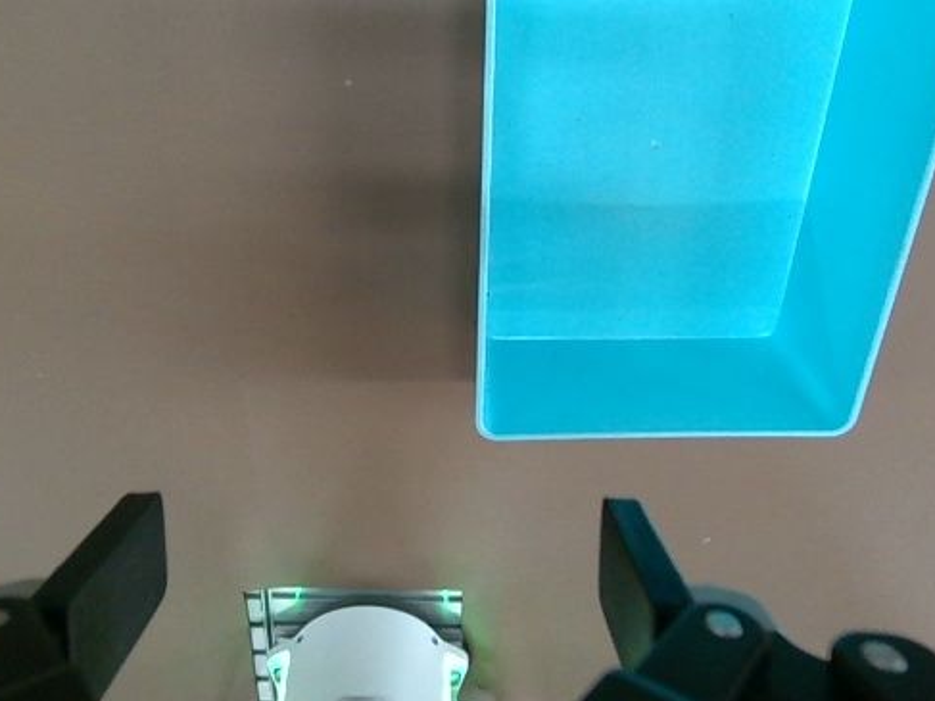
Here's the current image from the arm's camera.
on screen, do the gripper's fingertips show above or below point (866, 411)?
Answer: below
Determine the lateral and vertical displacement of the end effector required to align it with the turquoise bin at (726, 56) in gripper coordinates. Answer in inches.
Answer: 7.6 inches to the right; 5.6 inches up
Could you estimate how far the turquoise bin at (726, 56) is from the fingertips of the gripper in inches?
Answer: 15.7 inches
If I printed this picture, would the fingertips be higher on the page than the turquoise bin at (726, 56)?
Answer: no
